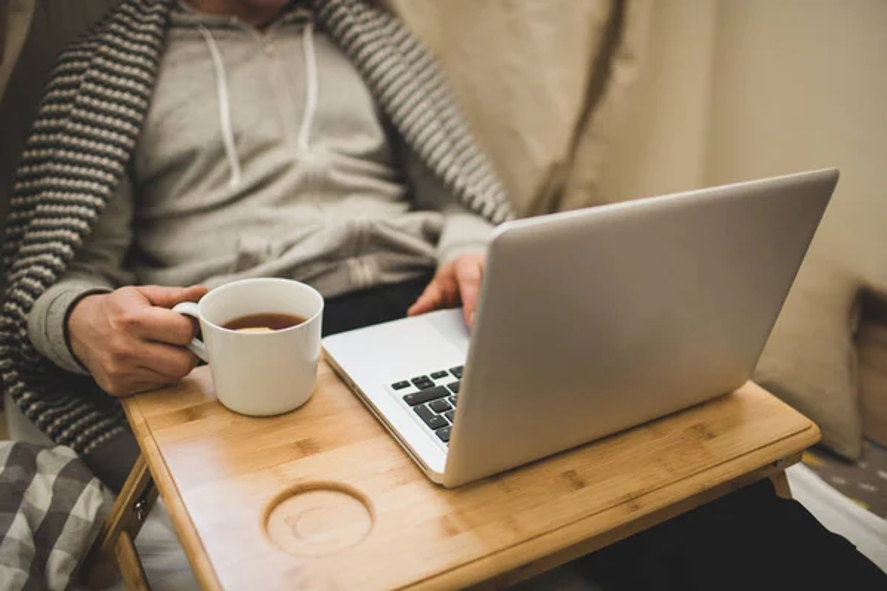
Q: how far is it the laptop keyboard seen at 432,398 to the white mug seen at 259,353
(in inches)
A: 5.2
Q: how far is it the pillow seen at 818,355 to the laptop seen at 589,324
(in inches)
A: 22.3
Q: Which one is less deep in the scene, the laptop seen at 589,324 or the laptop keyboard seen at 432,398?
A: laptop
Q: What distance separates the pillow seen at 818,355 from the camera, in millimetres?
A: 1149
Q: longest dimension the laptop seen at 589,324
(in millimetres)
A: 336
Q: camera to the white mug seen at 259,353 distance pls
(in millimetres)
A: 737
